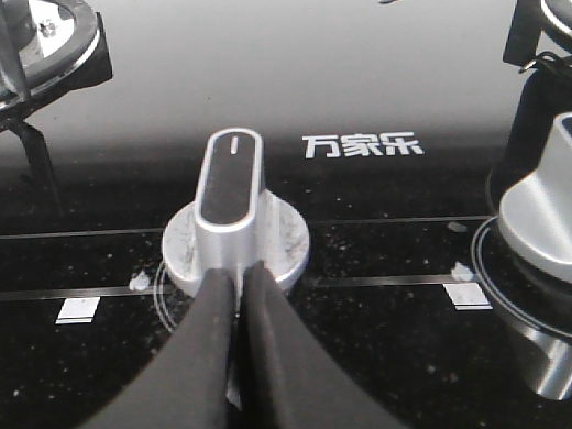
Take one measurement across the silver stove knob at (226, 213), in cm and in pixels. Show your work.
True size ≈ 3.6 cm
Endpoints: (168, 223), (287, 203)
Size in pixels = √((287 − 168)² + (223 − 203)²) = 121 px
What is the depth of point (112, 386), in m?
0.14
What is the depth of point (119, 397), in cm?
6.8
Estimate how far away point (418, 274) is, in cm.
16.7
